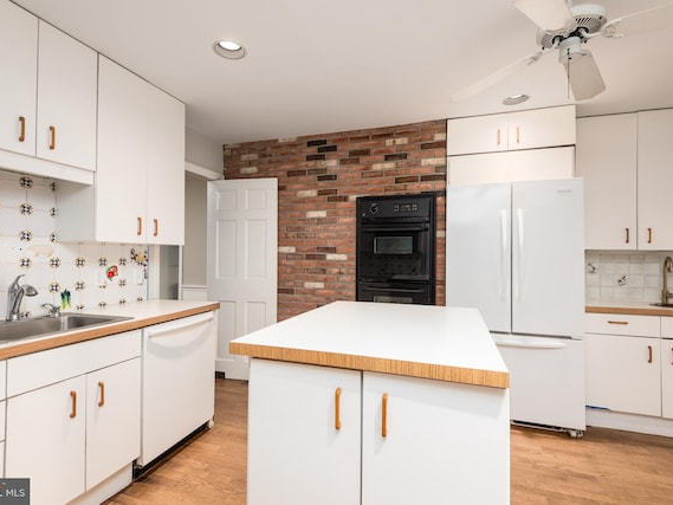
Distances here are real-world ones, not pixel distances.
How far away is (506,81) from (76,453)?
10.6 feet

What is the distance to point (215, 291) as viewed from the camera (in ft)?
12.7

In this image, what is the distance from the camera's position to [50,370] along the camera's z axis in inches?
61.9

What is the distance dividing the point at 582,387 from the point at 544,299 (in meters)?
0.65

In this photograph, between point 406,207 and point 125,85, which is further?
point 406,207

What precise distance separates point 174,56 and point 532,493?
10.4ft

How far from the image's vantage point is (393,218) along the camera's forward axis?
134 inches

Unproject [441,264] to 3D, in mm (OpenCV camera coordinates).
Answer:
(903, 102, 3235)

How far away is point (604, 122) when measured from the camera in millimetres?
3123

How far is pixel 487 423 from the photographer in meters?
1.05

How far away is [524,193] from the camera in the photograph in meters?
2.82

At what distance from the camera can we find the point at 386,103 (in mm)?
2898

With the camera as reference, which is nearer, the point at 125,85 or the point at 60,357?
the point at 60,357

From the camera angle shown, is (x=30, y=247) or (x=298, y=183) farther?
(x=298, y=183)

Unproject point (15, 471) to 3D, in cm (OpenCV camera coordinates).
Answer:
(-128, 87, 145)

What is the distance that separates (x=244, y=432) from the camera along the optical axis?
8.82ft

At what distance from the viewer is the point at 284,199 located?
3.77m

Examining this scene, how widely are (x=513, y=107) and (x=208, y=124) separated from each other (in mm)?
2584

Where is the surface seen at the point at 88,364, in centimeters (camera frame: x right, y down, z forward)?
(-119, 54, 175)

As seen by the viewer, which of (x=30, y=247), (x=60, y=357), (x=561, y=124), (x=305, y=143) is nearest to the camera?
(x=60, y=357)

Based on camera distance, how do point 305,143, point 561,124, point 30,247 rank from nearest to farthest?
point 30,247
point 561,124
point 305,143

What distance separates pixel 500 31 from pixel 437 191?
58.8 inches

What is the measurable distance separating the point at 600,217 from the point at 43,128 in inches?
152
